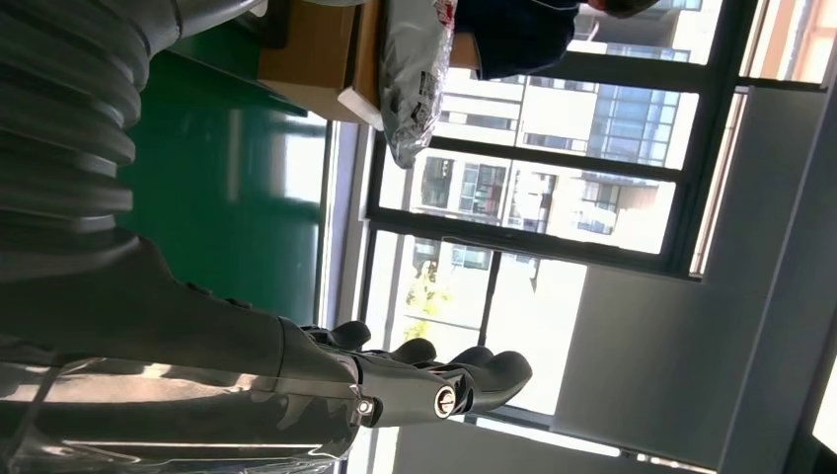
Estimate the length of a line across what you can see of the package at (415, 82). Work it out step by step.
Real span ~ 8.2 cm
Endpoints: (380, 79), (442, 85)
Apparent span = sqrt((442 - 380)**2 + (85 - 79)**2) = 62 px
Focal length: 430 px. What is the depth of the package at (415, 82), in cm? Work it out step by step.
Distance = focal length * real span / apparent span = 430 * 8.2 / 62 = 56.9 cm
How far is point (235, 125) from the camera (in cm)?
53.4
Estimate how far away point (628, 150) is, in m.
2.319
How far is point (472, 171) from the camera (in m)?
2.554
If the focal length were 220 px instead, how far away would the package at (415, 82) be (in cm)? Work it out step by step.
Distance = focal length * real span / apparent span = 220 * 8.2 / 62 = 29.1 cm
